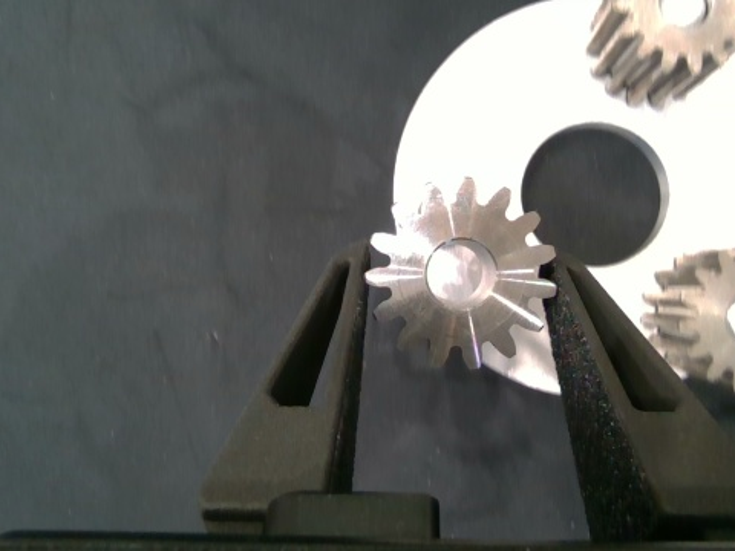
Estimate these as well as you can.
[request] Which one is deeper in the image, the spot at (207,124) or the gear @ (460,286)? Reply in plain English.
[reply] Comparing how far the gear @ (460,286) and the spot at (207,124) are from the camera, the farther is the spot at (207,124).
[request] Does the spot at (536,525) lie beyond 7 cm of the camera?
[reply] Yes.
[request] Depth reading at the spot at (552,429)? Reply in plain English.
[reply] The range from the camera to the spot at (552,429) is 17.3 cm.
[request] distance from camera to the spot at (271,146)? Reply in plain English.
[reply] The camera is separated from the spot at (271,146) by 18.8 cm.
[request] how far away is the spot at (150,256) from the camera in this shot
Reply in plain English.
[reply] Relative to the camera, the spot at (150,256) sits at a depth of 19.2 cm.
